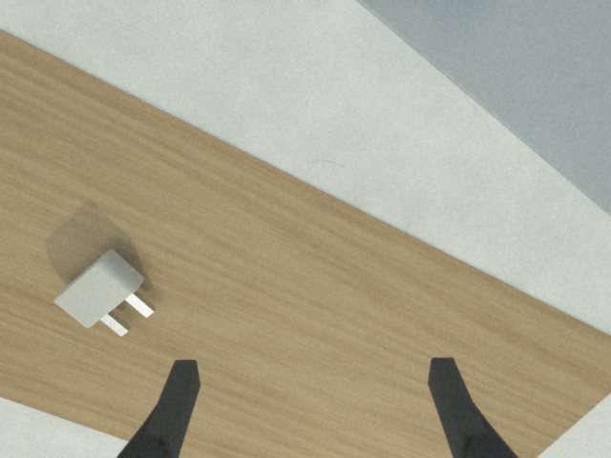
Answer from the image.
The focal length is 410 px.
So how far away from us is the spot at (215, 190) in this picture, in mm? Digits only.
210
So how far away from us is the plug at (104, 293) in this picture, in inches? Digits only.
8.7
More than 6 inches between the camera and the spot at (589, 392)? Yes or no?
yes
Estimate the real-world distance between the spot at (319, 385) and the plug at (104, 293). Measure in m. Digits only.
0.142
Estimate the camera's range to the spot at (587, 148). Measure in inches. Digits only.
39.0
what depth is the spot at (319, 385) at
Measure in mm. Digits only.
265
